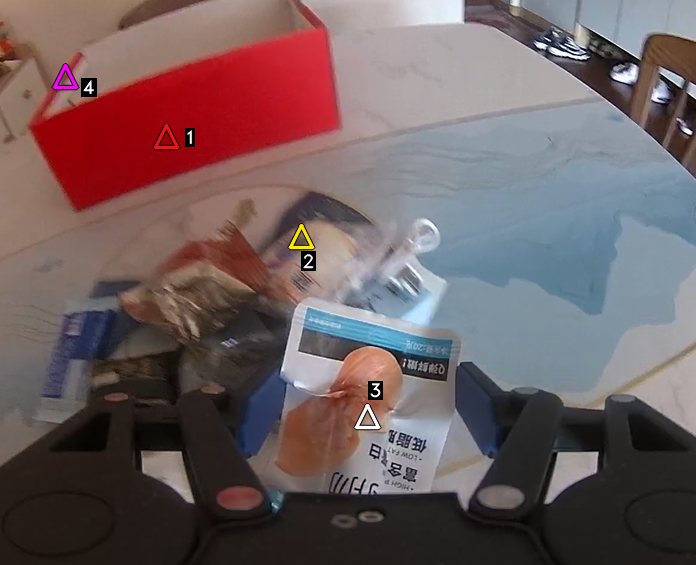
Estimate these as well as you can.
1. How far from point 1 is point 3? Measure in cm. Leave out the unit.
33.2
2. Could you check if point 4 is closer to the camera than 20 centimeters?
Nope.
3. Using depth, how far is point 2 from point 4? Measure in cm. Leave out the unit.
37.3
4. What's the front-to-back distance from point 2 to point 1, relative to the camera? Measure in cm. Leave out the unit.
10.2
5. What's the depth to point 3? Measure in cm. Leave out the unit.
13.4
